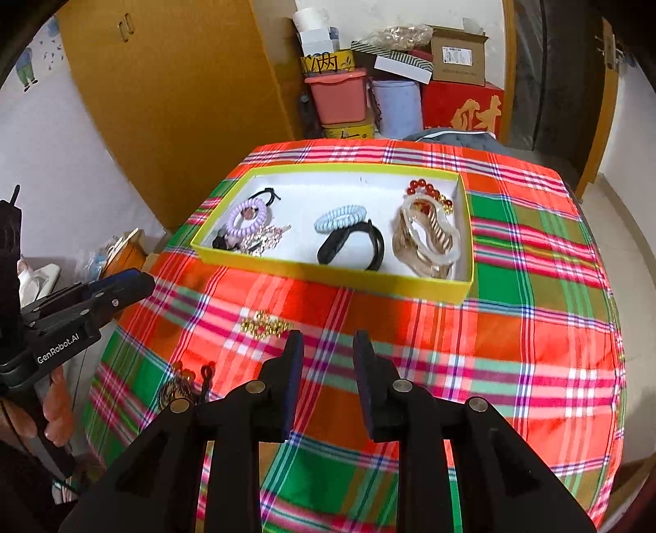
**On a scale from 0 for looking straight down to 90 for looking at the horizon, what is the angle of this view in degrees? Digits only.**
39

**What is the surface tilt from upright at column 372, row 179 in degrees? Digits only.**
13

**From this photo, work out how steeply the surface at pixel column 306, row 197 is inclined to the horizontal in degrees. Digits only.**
0

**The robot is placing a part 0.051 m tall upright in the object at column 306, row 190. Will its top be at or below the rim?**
No.

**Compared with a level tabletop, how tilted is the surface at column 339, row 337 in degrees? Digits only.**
0

